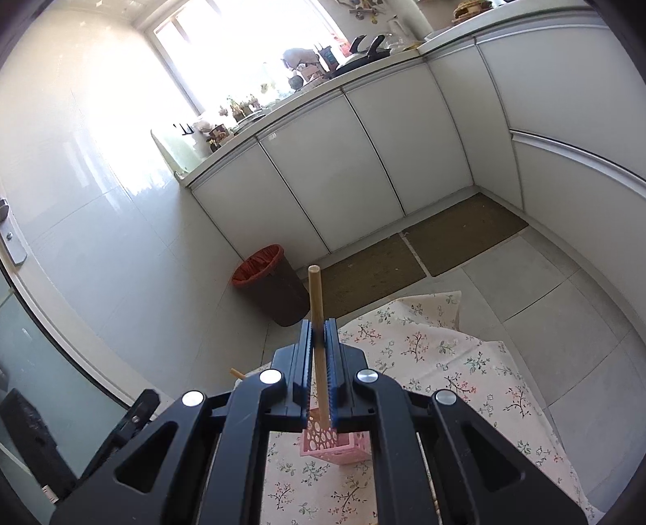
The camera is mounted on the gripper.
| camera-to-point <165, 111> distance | 1.016 m |
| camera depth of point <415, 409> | 0.064 m |
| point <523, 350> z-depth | 0.474 m |
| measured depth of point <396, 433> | 0.049 m |
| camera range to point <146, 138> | 0.821 m |
